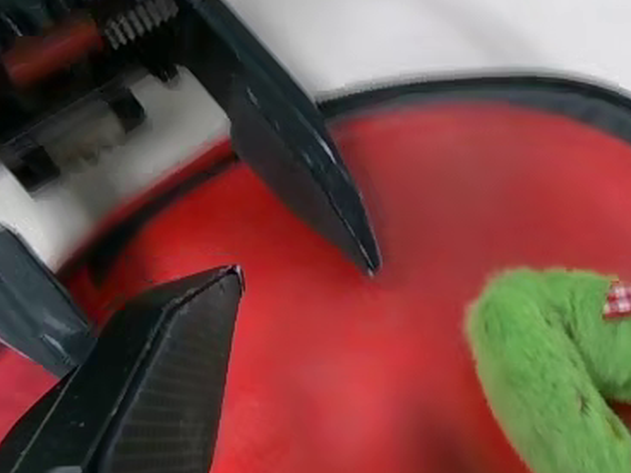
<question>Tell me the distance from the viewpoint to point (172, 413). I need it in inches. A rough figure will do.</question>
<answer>Roughly 3 inches.</answer>
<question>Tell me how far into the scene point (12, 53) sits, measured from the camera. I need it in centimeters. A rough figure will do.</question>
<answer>Roughly 13 centimeters.</answer>
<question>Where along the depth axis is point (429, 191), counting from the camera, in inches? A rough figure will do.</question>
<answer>Roughly 7 inches.</answer>
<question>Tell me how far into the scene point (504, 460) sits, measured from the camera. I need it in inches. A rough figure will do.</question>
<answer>Roughly 6 inches.</answer>
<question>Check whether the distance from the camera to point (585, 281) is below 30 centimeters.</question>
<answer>Yep.</answer>
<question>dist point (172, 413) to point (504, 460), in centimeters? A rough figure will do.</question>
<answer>Roughly 10 centimeters.</answer>
